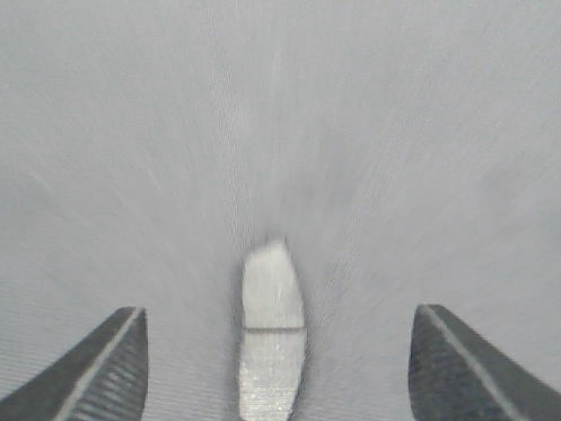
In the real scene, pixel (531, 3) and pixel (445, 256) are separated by 20.6cm, point to point.
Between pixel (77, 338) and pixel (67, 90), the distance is 16.2cm.
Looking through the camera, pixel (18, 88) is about 36.8cm away.
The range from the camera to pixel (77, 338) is 31.7cm.
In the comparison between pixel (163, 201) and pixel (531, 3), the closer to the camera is pixel (163, 201).
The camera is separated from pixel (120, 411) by 10.0cm.
